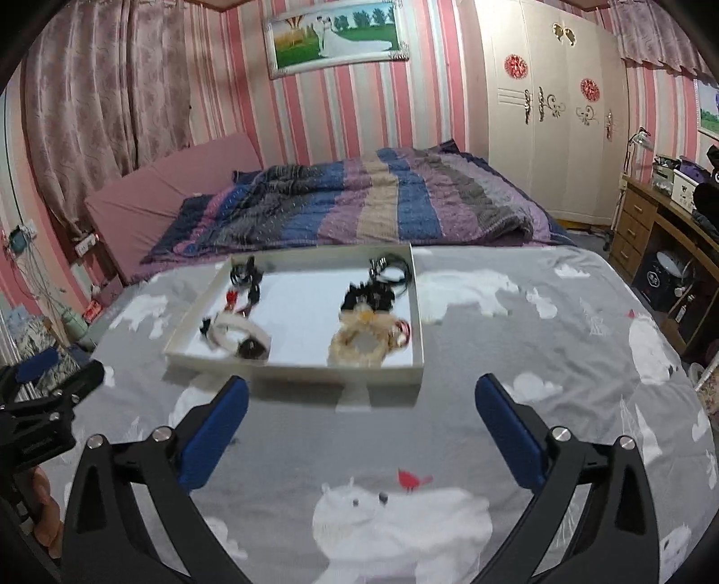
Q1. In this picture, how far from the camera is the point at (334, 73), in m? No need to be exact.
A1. Relative to the camera, the point at (334, 73) sits at a depth of 2.03 m.

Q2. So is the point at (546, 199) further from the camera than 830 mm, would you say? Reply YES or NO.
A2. YES

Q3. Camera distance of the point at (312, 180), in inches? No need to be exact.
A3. Along the camera's viewing axis, the point at (312, 180) is 62 in out.

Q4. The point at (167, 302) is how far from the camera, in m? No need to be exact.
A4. The point at (167, 302) lies at roughly 0.45 m from the camera.

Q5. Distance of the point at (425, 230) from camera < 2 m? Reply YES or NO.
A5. YES

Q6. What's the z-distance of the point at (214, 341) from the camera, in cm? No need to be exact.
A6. In camera coordinates, the point at (214, 341) has a depth of 35 cm.

